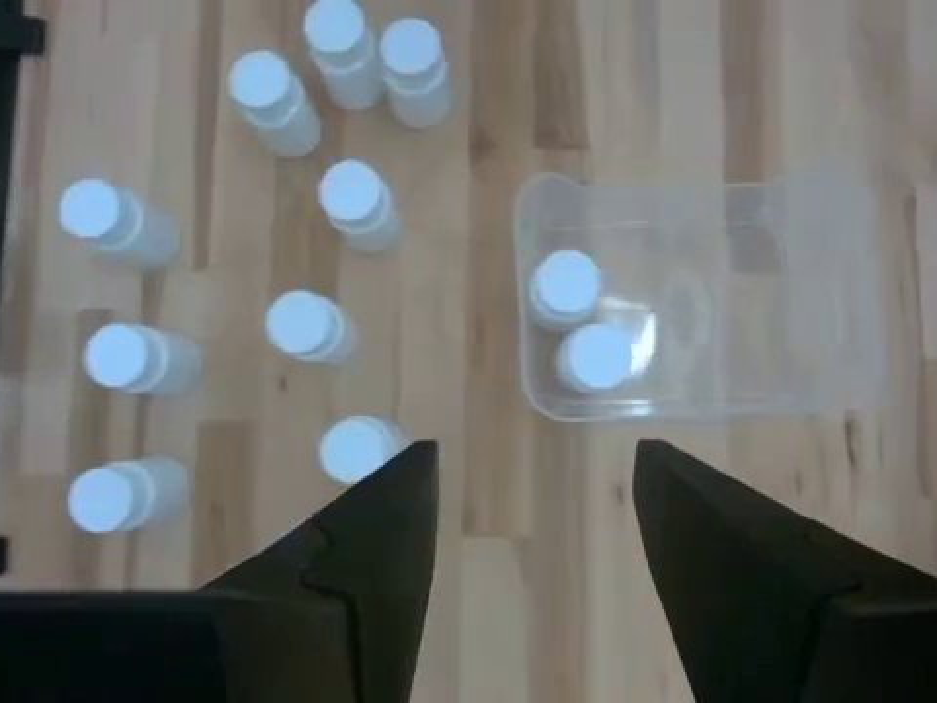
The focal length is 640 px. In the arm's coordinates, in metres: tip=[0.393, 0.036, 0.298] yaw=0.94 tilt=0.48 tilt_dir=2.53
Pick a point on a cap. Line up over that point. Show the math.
Cap: pixel (301, 323)
Spot straight below the gripper: (497, 442)
Offset right in the image ≈ -0.111 m
Offset up in the image ≈ 0.067 m
Image right, in the arm's axes = (cos(yaw), sin(yaw)) = (cos(0.94), sin(0.94)) = (0.590, 0.808)
Image up, in the arm's axes = (-sin(yaw), cos(yaw)) = (-0.808, 0.590)
Move = offset right * image right + offset up * image up = -0.111 * (0.590, 0.808) + 0.067 * (-0.808, 0.590) = (-0.120, -0.050) m
Goal = tip + move = (0.393, 0.036) + (-0.120, -0.050) = (0.273, -0.014) m
Distance to move = sqrt((-0.120)^2 + (-0.050)^2) = 0.130 m
Lined up before the move (within 0.02 m)? 0.130 >= 0.02, so no
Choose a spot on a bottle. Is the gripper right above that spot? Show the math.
Bottle: pixel (266, 88)
Spot straight below the gripper: (497, 442)
Offset right in the image ≈ -0.135 m
Offset up in the image ≈ 0.205 m
Image right, in the arm's axes = (cos(yaw), sin(yaw)) = (cos(0.94), sin(0.94)) = (0.590, 0.808)
Image up, in the arm's axes = (-sin(yaw), cos(yaw)) = (-0.808, 0.590)
Move = offset right * image right + offset up * image up = -0.135 * (0.590, 0.808) + 0.205 * (-0.808, 0.590) = (-0.245, 0.012) m
Goal = tip + move = (0.393, 0.036) + (-0.245, 0.012) = (0.148, 0.048) m
Distance to move = sqrt((-0.245)^2 + 0.012^2) = 0.245 m
Lined up (within 0.02 m)? 0.245 >= 0.02, so no
